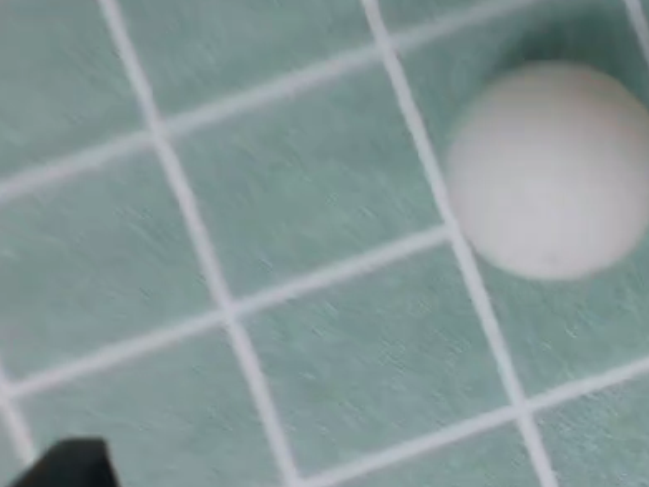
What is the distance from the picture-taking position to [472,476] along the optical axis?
0.937 feet

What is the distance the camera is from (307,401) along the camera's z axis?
0.959 ft

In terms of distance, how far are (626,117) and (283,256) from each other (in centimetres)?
7.4

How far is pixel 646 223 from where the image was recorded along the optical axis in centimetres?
25.0

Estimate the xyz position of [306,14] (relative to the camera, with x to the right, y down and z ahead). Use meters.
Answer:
(-0.003, -0.043, 0.281)

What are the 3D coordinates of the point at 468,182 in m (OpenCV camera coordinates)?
(0.025, -0.011, 0.259)

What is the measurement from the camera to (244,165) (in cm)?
28.8

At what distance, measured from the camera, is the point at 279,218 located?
28.8 centimetres

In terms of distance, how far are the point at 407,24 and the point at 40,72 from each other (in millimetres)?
71

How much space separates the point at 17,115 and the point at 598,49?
0.365 feet

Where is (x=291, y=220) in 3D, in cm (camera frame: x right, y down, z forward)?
(-0.6, -0.4, 28.8)

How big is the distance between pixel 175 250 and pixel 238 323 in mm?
19

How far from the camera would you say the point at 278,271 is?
290 millimetres

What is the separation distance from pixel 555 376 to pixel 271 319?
0.056 metres

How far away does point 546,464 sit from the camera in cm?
28.3

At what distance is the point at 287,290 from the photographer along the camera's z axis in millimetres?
290

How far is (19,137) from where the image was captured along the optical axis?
0.292 m

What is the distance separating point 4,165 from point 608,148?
0.117 metres
